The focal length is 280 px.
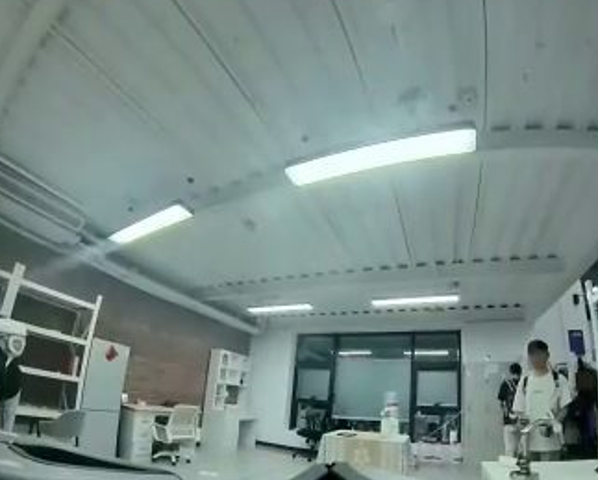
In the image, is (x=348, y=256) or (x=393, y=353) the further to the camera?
(x=393, y=353)

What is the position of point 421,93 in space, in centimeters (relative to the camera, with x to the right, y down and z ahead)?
(62.9, -82.8, 142.1)

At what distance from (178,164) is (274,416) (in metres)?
4.093

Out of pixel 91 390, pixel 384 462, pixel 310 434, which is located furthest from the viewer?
pixel 310 434

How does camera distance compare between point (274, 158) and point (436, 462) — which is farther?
point (436, 462)

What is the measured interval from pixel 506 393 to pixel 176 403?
14.712 feet

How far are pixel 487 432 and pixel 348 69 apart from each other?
13.445 feet

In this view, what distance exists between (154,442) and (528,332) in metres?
5.447

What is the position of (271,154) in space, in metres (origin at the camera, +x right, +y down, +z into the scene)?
(-0.194, -0.592, 1.982)

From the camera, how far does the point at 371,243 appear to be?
273.8cm

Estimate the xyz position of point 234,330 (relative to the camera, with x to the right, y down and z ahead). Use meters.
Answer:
(-1.227, 1.618, 4.877)

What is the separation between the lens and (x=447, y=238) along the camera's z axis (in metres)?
2.442

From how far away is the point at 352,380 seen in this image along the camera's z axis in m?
4.071

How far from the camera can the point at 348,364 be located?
4260 mm

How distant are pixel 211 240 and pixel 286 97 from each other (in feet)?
5.998

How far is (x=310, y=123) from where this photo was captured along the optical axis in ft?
5.692

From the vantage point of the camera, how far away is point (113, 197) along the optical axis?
246.6 centimetres

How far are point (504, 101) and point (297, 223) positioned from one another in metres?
1.850

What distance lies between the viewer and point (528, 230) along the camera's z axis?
2091 millimetres

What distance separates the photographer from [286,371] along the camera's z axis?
4.473m

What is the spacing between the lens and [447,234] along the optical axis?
2.406 meters

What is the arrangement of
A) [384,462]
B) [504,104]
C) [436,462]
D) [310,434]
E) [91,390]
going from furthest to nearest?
[310,434] > [436,462] > [91,390] > [384,462] > [504,104]

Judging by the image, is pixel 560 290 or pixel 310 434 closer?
pixel 560 290
